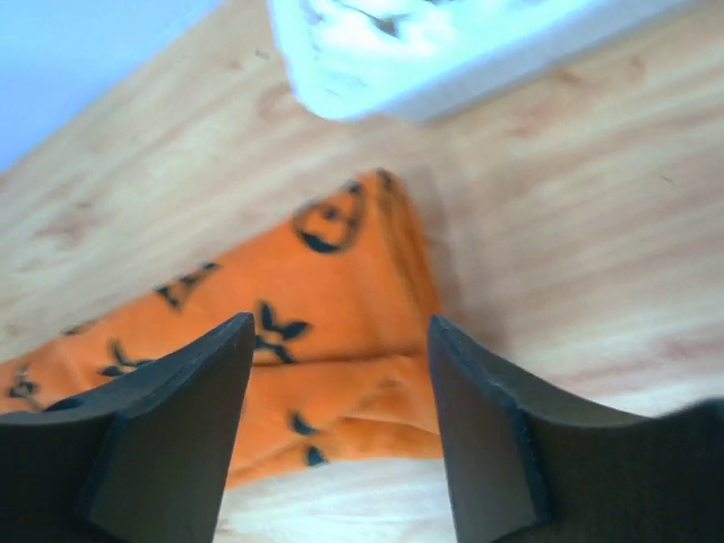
what is distance of the pillowcase @ 327,304 to the camera
=> around 29cm
How far does the camera sit from the point at 634,376?
=> around 25cm
farther from camera: the point at 283,481 or the point at 112,141?
=> the point at 112,141
